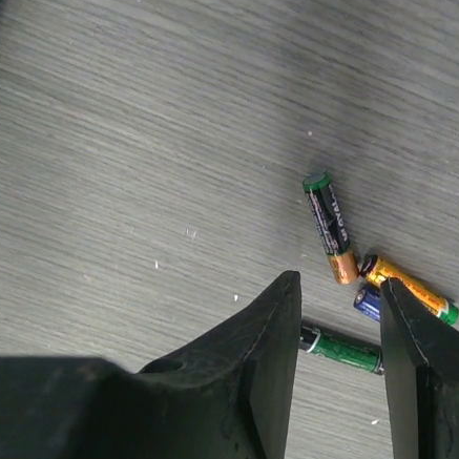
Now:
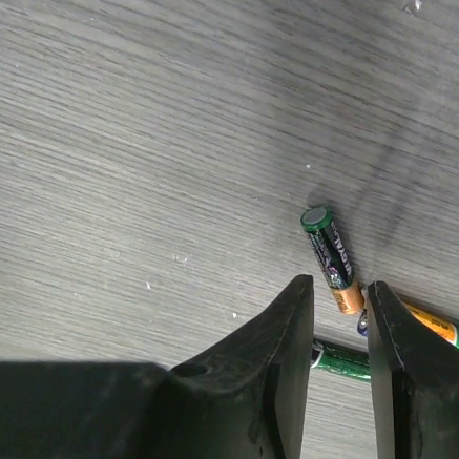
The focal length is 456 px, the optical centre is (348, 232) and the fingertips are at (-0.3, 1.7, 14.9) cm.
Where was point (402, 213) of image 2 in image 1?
[393, 180]
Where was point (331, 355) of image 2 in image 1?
[327, 339]
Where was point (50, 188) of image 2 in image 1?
[80, 160]
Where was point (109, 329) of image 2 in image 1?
[113, 317]
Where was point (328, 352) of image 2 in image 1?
[324, 336]
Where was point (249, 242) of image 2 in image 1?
[254, 213]
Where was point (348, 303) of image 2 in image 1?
[343, 270]
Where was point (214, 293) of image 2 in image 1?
[218, 272]
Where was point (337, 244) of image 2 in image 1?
[334, 207]
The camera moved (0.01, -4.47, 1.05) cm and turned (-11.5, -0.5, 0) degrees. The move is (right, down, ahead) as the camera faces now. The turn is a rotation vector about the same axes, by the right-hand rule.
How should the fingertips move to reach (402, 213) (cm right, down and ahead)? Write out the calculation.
Match in image 1: (393, 180)
Lens distortion: small
Without the rotation = (393, 180) rotated by (11.5, 0.5, 0) degrees = (399, 84)
Disparity in y = 84 - 213 = -129 px
Pixels from centre = 84 - 232 = -148 px
Depth = (focal length · move down - pixels from centre · move ahead) / disparity = (456 · (-4.47) - (-148) · 1.05) / (-129) = (-2038.32 - (-155.4)) / (-129) = -1882.92 / (-129) = 14.6 cm
Right of the camera = (x - centre x) · depth / focal length = (402 - 348) · 14.6 / 456 = 1.7 cm
Down from the camera = (y - centre y) · depth / focal length = (213 - 232) · 14.6 / 456 = -0.6 cm
Offset = (right, down, depth) - fingertips = (1.7, -0.6, 14.6) - (-0.3, 1.7, 14.9) = (2.0, -2.3, -0.3) cm
Would closing now pinch that exact spot? no
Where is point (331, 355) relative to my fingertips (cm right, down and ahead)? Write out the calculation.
Match in image 1: (327, 339)
Lens distortion: small
Without the rotation = (327, 339) rotated by (11.5, 0.5, 0) degrees = (331, 246)
Disparity in y = 246 - 355 = -109 px
Pixels from centre = 246 - 232 = 14 px
Depth = (focal length · move down - pixels from centre · move ahead) / disparity = (456 · (-4.47) - 14 · 1.05) / (-109) = (-2038.32 - 14.7) / (-109) = -2053.02 / (-109) = 18.8 cm
Right of the camera = (x - centre x) · depth / focal length = (331 - 348) · 18.8 / 456 = -0.7 cm
Down from the camera = (y - centre y) · depth / focal length = (355 - 232) · 18.8 / 456 = 5.1 cm
Offset = (right, down, depth) - fingertips = (-0.7, 5.1, 18.8) - (-0.3, 1.7, 14.9) = (-0.4, 3.4, 3.9) cm
Would closing now pinch that exact spot? no
